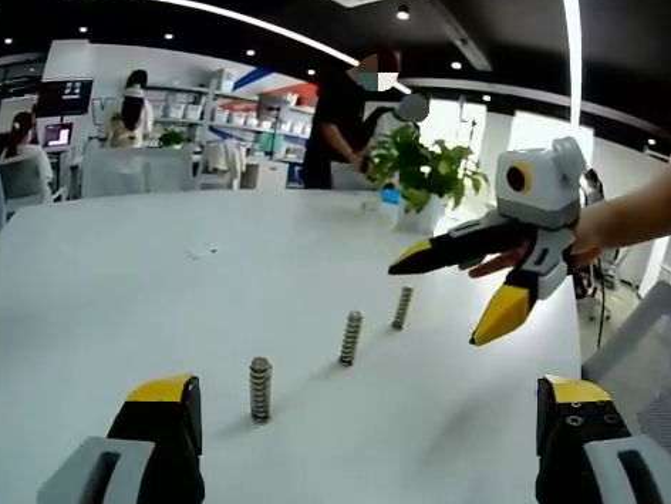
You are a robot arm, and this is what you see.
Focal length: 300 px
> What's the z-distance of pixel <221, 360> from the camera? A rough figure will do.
Around 257 millimeters
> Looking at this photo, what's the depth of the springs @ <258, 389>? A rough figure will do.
Around 187 millimeters
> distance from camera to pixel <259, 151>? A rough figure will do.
Around 4152 millimeters
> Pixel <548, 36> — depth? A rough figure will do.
Around 1954 millimeters
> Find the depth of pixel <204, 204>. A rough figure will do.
Around 853 millimeters
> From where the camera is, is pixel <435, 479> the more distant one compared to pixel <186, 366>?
No
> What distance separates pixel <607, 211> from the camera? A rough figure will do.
Around 207 millimeters
